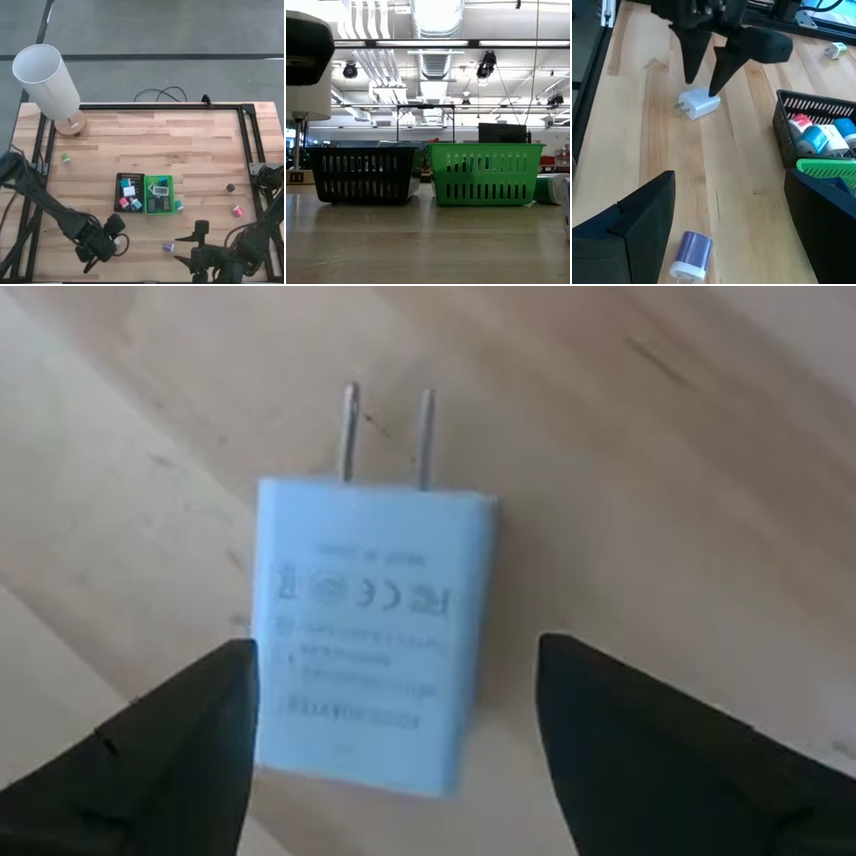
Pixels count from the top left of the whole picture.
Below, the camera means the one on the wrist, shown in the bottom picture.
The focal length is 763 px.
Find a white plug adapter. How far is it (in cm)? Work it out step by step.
Pixel: (374, 632)
Edges: (254, 571), (485, 601)
Apparent span = sqrt((485 - 254)^2 + (601 - 571)^2) = 233 px
Physical span ≈ 3.5 cm
Depth = focal length * physical span / apparent span = 763 * 3.5 / 233 = 11.5 cm
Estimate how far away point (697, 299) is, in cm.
12.2
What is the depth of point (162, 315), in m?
0.14
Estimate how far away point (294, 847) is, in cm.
14.5
